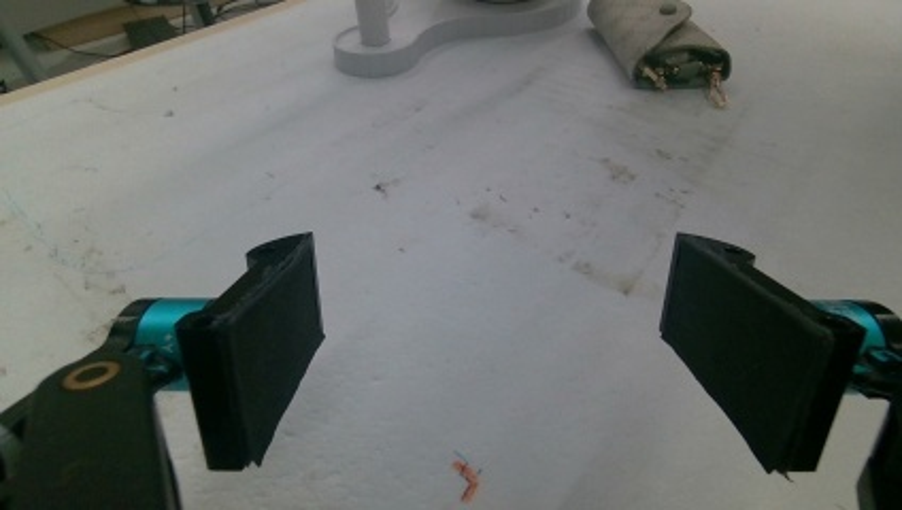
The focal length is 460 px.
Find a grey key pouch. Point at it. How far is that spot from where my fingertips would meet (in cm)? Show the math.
Where the fingertips would meet: pixel (490, 285), depth: about 11.4 cm
Grey key pouch: pixel (671, 58), depth: about 27.7 cm
Forward = object depth - fingertip depth = 27.7 - 11.4 = 16.3 cm
Right of the fingertips: about 12.3 cm
Down from the fingertips: about -12.6 cm
Total distance = sqrt(forward^2 + right^2 + down^2) = sqrt(16.3^2 + 12.3^2 + (-12.6)^2) = 24.0 cm
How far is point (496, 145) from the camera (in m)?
0.244
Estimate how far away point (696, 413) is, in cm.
14.1
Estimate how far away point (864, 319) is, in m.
0.074
